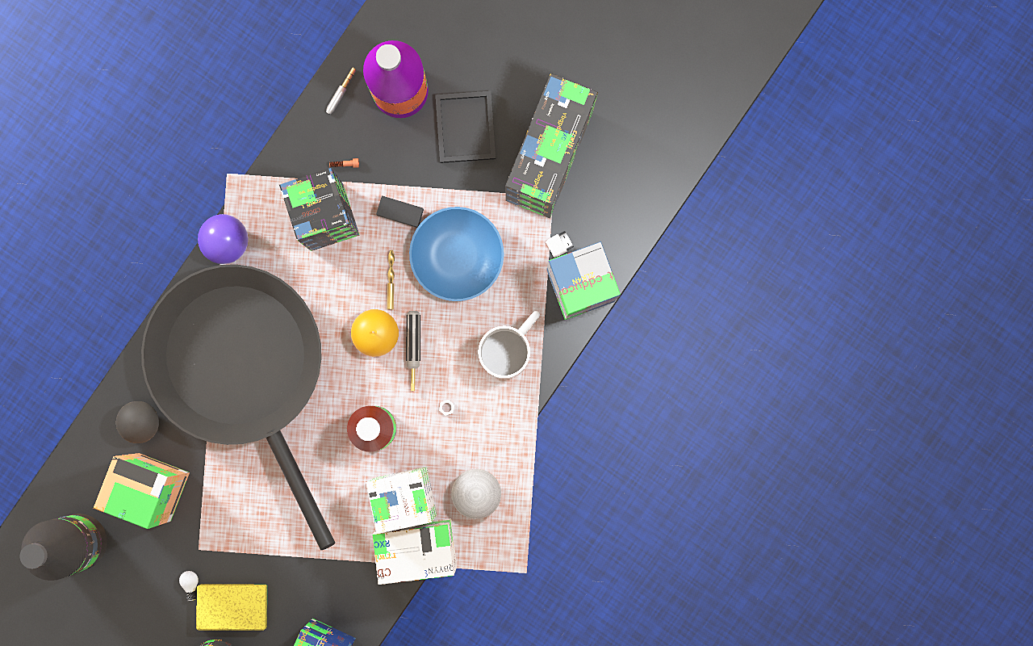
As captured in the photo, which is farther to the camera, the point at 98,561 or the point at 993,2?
the point at 993,2

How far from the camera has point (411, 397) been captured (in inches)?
122.39

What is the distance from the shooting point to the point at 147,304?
3.754 meters

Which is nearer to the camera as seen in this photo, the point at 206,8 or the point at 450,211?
the point at 450,211

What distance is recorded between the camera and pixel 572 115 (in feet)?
9.559

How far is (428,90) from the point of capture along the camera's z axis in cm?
312.0

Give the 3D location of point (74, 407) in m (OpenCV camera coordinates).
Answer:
(-0.718, 0.137, 3.748)

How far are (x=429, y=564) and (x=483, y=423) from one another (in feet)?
0.826

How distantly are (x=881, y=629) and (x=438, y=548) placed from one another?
1077 mm

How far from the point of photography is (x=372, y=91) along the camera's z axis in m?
2.939

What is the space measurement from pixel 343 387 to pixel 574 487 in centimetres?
73.6

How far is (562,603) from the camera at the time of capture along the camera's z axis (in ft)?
12.261

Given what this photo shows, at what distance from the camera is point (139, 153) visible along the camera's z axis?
376.3 centimetres

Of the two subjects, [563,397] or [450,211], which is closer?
[450,211]

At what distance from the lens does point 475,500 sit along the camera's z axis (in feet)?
9.967

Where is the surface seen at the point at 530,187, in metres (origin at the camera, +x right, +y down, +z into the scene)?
(0.018, -0.171, 2.910)

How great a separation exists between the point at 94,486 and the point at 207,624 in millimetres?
242
